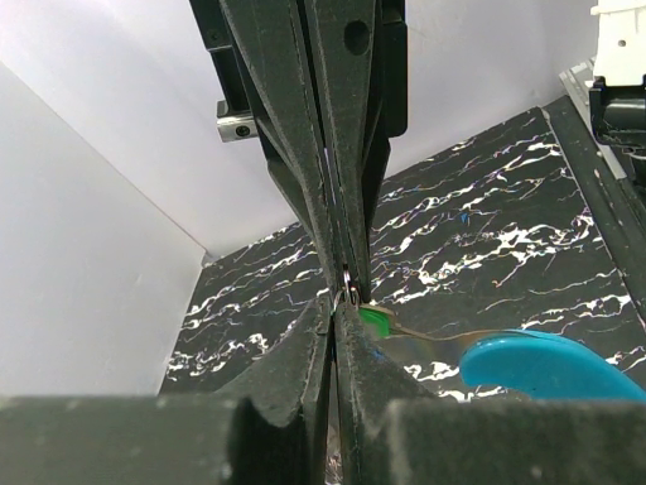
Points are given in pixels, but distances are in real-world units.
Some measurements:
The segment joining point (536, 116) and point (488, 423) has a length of 30.5 inches.
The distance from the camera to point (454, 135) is 31.8 inches.
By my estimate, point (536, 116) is 28.3 inches from the camera.
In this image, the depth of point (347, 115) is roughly 5.9 inches.
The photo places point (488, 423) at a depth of 1.3 inches.
